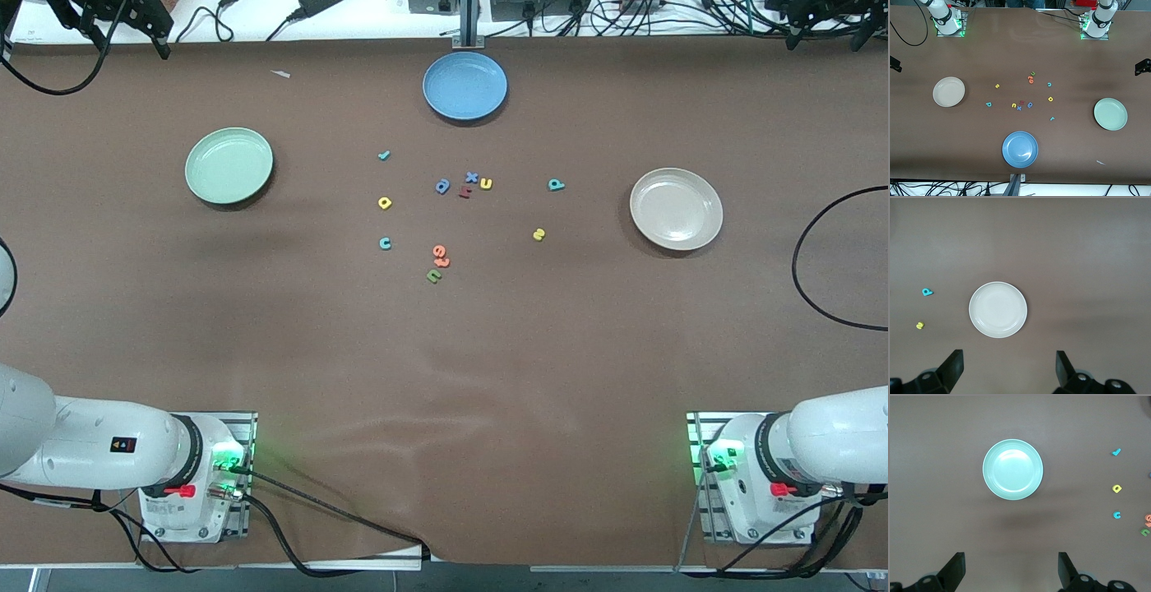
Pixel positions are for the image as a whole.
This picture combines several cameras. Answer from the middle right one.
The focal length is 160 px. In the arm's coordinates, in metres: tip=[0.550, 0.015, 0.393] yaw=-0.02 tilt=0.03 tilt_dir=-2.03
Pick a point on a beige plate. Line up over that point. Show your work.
Beige plate: pixel (998, 309)
Spot straight below the gripper: (1018, 297)
Error right in the picture ~ -0.073 m
Error up in the picture ~ -0.042 m
Picture right, in the arm's axes = (cos(yaw), sin(yaw)) = (cos(-0.02), sin(-0.02)) = (1.000, -0.020)
Picture up, in the arm's axes = (-sin(yaw), cos(yaw)) = (0.020, 1.000)
Move = error right * picture right + error up * picture up = -0.073 * (1.000, -0.020) + (-0.042) * (0.020, 1.000) = (-0.074, -0.041) m
Goal = tip + move = (0.550, 0.015) + (-0.074, -0.041) = (0.476, -0.026) m
Length of the move = sqrt((-0.074)**2 + (-0.041)**2) = 0.085 m
Already lined up (within 0.02 m)? 0.085 >= 0.02, so no
